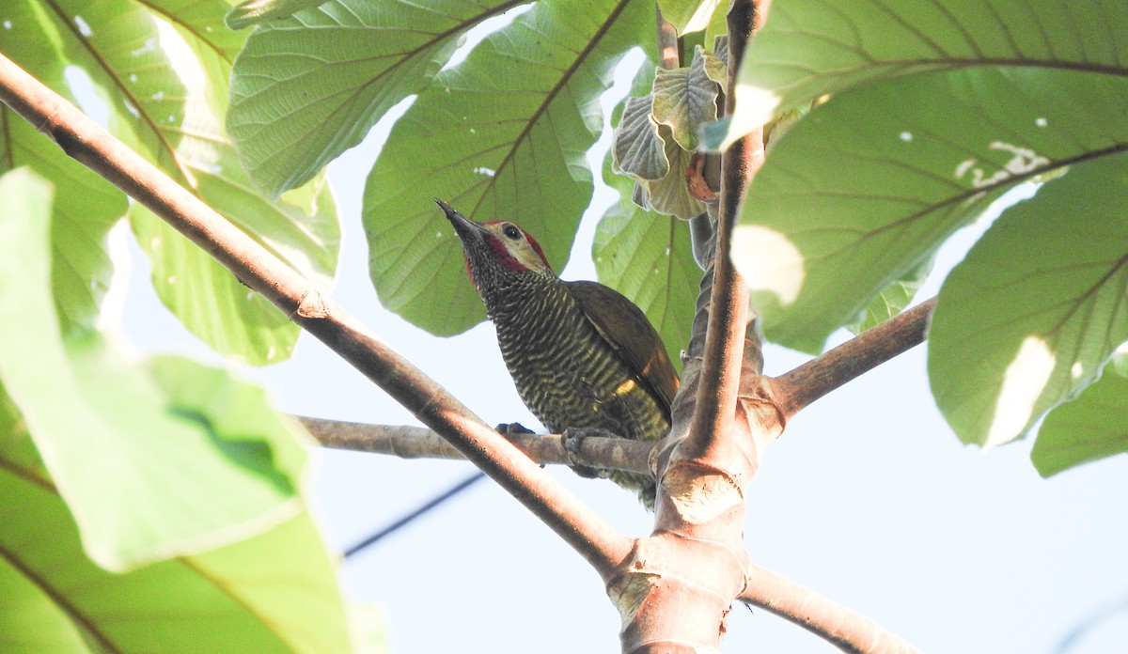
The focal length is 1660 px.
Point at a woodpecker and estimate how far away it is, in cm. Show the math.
Pixel: (571, 342)
Opposite edges: (438, 199), (654, 489)
Size in the image = sqrt((654 - 438)**2 + (489 - 199)**2) = 362 px
Physical size ~ 20.0 cm
Distance from the camera = focal length * physical size / size in the image = 1660 * 20.0 / 362 = 91.7 cm
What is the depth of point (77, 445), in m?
0.35
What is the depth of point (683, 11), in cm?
62.5
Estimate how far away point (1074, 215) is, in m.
0.51
